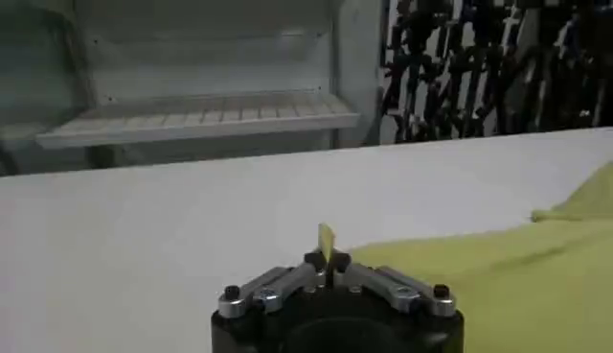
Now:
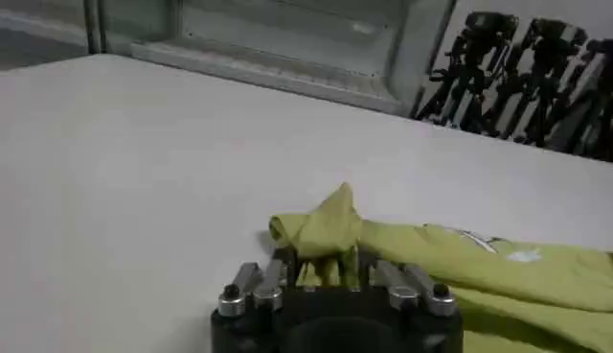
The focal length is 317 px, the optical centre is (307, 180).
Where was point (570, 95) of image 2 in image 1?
[514, 54]
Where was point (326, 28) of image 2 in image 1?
[256, 52]
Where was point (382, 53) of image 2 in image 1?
[322, 62]
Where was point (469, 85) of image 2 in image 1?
[421, 75]
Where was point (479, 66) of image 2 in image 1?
[424, 52]
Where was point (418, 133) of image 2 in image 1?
[407, 172]
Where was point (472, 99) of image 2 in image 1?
[429, 88]
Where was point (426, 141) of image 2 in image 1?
[421, 181]
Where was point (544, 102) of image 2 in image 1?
[494, 68]
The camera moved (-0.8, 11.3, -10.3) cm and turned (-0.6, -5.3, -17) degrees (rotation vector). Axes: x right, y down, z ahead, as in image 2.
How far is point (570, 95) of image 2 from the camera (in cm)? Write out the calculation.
Same point in image 1: (514, 54)
Lens distortion: small
Corrected for the turn = (514, 54) rotated by (0.6, 5.3, 17) degrees = (591, 117)
Disparity in y = 117 - 95 = 22 px
Pixels from centre = 117 - 180 = -63 px
Depth = (focal length * move down - pixels from centre * move ahead) / disparity = (317 * 11.3 - (-63) * (-10.3)) / 22 = (3582.1 - 648.9) / 22 = 2933.2 / 22 = 133.3 cm
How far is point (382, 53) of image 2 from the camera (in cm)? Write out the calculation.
Same point in image 1: (322, 62)
Lens distortion: small
Corrected for the turn = (322, 62) rotated by (0.6, 5.3, 17) degrees = (386, 71)
Disparity in y = 71 - 53 = 18 px
Pixels from centre = 71 - 180 = -109 px
Depth = (focal length * move down - pixels from centre * move ahead) / disparity = (317 * 11.3 - (-109) * (-10.3)) / 18 = (3582.1 - 1122.7) / 18 = 2459.4 / 18 = 136.6 cm
